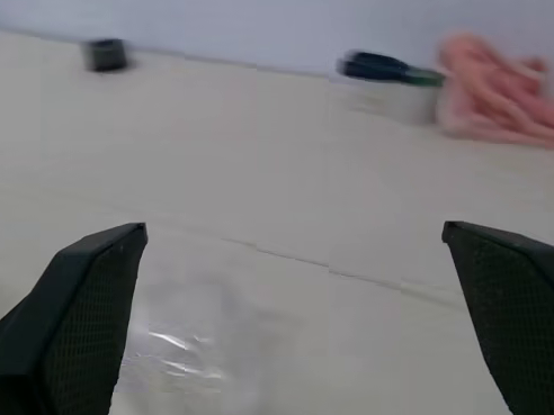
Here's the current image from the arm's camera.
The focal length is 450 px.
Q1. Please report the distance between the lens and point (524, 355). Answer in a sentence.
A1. It's roughly 0.077 m from the lens.

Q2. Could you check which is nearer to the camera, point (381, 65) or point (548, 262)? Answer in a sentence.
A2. It looks like point (548, 262) is nearer.

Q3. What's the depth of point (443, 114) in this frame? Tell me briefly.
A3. 0.483 m or so.

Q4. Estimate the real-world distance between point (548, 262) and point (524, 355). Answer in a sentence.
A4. They're about 0.016 m apart.

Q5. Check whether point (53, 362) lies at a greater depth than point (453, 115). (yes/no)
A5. no

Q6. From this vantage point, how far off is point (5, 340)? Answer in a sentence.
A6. Point (5, 340) sits about 0.058 m away.

